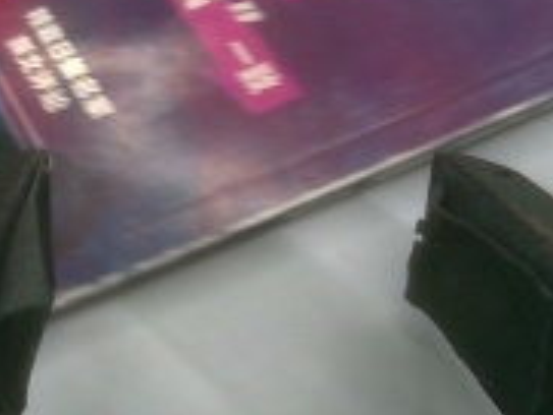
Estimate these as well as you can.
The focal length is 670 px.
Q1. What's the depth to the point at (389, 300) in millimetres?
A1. 119 mm.

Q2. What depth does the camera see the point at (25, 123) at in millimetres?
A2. 125 mm.

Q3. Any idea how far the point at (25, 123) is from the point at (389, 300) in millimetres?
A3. 75 mm.

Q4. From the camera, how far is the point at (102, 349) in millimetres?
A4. 117 mm.

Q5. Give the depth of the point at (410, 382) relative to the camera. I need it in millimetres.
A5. 115 mm.

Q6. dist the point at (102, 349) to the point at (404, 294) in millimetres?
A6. 53 mm.

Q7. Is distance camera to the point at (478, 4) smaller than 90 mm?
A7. Nope.

